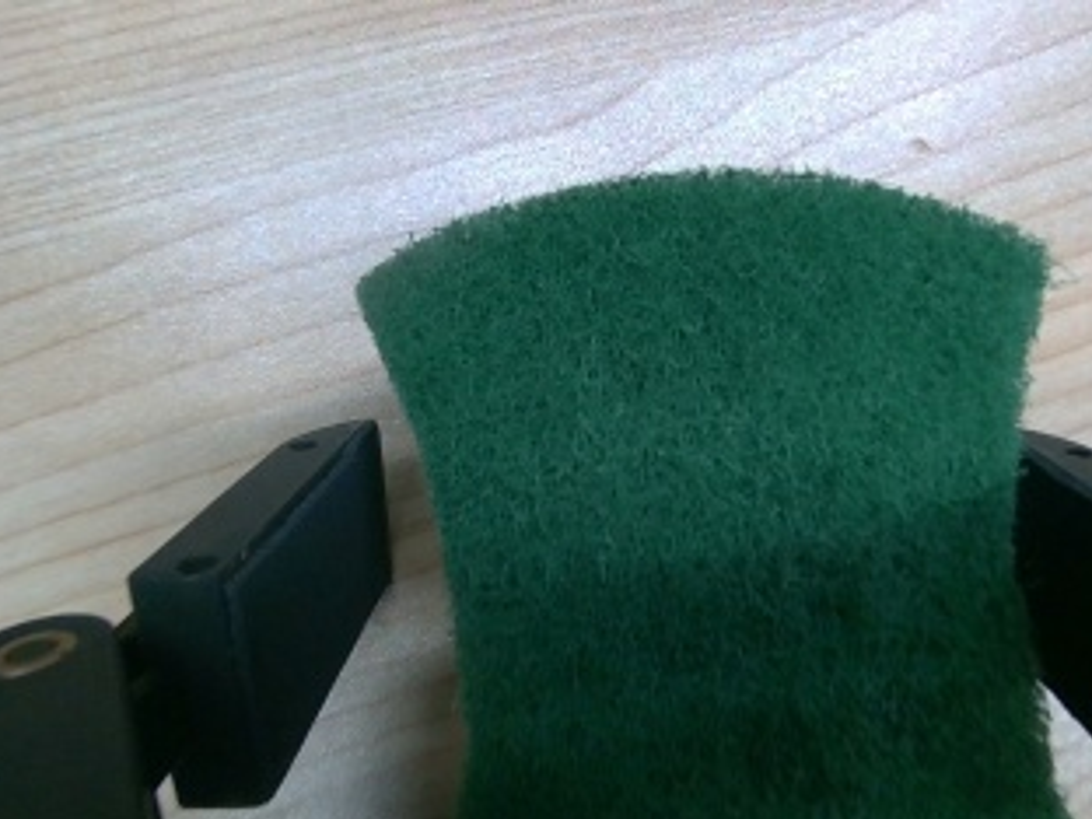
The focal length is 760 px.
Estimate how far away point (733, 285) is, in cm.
7.9
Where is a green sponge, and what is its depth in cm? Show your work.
Pixel: (705, 351)
Opposite edges: (441, 523), (1011, 498)
Span in the image = √((1011 - 441)² + (523 - 498)²) = 571 px
Actual span ≈ 5.9 cm
Depth = focal length × actual span / span in the image = 760 × 5.9 / 571 = 7.9 cm
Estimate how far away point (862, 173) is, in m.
0.110
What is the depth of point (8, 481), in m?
0.102
